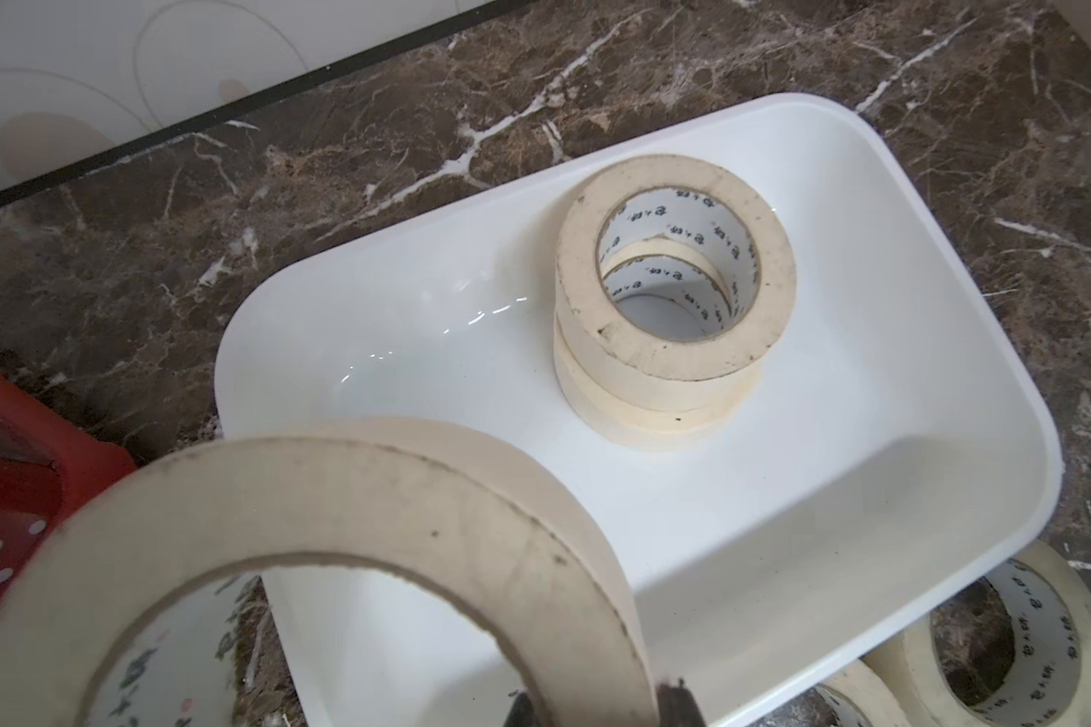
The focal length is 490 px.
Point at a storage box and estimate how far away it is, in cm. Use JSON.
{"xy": [889, 491], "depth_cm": 29.6}
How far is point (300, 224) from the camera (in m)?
0.31
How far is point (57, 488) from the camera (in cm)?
22.2
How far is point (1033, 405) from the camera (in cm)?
23.9
